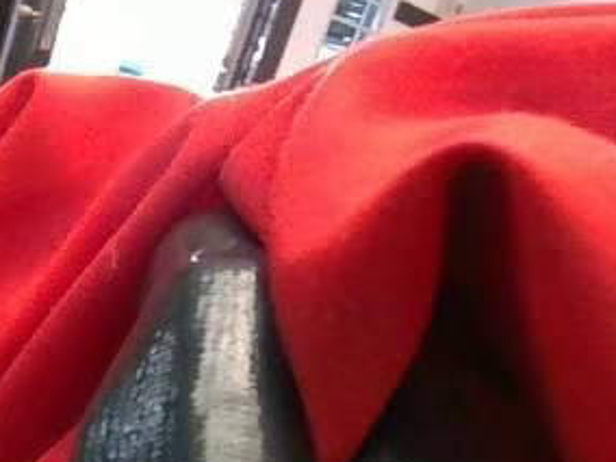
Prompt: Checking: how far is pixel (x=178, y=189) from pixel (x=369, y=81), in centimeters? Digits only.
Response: 2.3

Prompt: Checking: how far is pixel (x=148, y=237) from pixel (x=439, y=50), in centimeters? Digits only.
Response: 3.4

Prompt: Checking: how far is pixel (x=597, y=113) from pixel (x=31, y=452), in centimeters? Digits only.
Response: 6.8

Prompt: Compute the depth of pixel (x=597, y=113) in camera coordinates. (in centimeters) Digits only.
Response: 8.7

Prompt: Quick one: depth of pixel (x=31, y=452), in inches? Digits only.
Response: 3.7

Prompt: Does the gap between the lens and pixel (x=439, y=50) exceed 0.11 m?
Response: no

